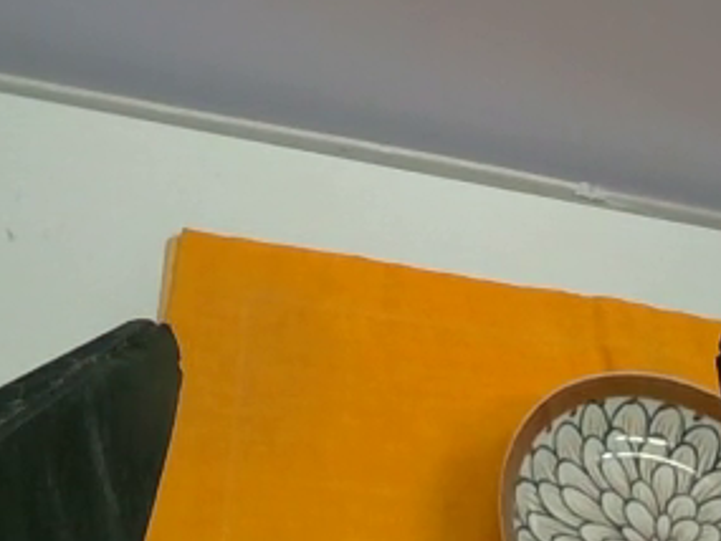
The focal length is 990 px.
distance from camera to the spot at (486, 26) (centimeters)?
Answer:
70.9
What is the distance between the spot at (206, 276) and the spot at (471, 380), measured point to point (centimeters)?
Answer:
17.5
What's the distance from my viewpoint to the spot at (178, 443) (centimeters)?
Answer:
53.3
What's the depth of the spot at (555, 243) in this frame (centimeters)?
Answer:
73.6
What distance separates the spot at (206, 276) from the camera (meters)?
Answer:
0.624
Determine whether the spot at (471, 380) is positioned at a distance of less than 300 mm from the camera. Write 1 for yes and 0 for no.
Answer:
0
